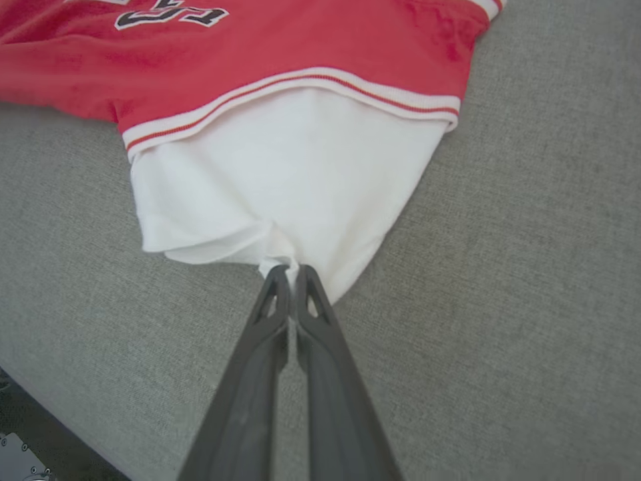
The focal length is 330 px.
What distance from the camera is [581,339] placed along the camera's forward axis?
0.118 metres

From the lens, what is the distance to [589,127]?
140 millimetres

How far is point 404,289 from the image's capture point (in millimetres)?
130

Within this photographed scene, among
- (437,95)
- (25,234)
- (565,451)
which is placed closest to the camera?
(565,451)

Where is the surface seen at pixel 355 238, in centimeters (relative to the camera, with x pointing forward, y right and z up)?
(13.0, 1.4, 0.1)

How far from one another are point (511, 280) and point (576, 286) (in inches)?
0.88

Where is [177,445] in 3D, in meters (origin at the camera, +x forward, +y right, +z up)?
(0.138, -0.063, -0.090)

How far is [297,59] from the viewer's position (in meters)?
0.149

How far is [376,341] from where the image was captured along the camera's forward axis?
12.7 cm

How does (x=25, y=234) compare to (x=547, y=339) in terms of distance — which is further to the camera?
(x=25, y=234)

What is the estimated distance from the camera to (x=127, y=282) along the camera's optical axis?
0.506ft

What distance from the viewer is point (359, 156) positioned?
0.136 m

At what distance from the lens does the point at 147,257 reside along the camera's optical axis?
0.154 m

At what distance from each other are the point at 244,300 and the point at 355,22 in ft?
0.459

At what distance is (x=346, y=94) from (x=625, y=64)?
0.131 metres

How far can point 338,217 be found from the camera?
5.02 inches

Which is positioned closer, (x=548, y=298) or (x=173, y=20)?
(x=548, y=298)

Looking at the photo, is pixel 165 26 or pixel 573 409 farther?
pixel 165 26

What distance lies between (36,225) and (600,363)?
27.2cm

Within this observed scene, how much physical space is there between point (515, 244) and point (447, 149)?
48 millimetres

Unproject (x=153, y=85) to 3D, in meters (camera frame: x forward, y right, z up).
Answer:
(0.162, -0.086, 0.080)

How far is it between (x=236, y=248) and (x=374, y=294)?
58 mm

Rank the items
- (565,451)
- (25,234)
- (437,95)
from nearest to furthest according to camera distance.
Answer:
(565,451) → (437,95) → (25,234)
